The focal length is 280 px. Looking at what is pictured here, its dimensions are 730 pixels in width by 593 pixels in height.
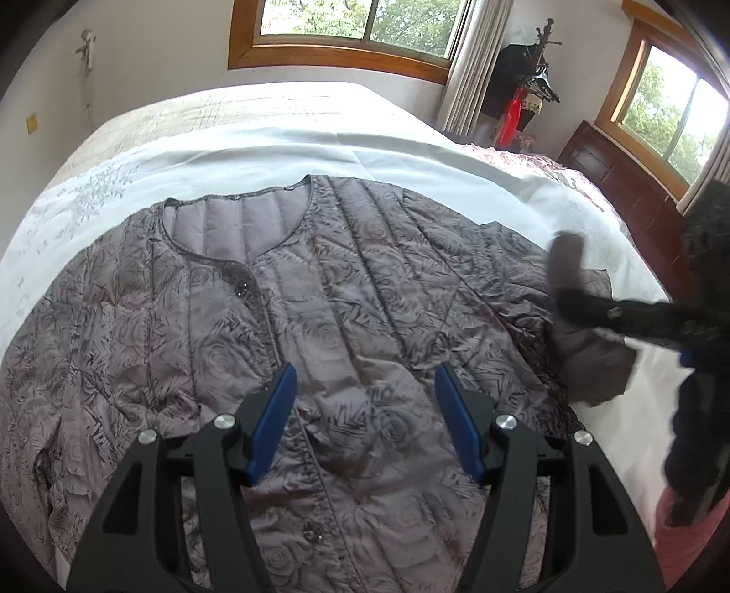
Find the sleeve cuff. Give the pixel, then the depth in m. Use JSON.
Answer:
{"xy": [564, 256], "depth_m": 0.182}

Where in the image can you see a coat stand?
[534, 78]

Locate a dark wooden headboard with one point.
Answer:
(625,183)

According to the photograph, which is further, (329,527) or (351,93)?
(351,93)

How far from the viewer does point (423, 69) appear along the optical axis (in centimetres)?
133.5

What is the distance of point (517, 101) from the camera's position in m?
1.467

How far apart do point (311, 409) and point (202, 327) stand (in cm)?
9.4

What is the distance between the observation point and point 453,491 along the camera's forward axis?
0.131m

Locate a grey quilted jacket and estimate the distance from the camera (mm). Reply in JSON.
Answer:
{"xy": [346, 310], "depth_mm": 201}

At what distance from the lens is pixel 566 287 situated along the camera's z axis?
17.3 centimetres

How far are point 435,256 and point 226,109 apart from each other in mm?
579

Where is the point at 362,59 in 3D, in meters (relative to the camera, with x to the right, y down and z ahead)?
(-0.026, -1.413, 1.195)

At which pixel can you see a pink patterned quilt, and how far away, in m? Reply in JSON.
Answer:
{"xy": [538, 159], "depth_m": 1.662}

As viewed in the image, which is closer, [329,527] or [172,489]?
[172,489]

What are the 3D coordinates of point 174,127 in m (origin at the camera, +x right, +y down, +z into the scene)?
(-0.383, -0.348, 0.384)

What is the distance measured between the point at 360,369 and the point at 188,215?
0.222 metres

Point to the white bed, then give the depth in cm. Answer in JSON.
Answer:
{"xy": [284, 141], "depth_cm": 35.5}

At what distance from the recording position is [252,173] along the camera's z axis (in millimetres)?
293

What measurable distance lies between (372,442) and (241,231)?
0.660 feet

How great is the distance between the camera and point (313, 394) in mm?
159

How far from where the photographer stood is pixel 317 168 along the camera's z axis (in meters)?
0.319

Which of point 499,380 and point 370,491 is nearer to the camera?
point 370,491

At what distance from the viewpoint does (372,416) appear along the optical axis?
0.156 meters
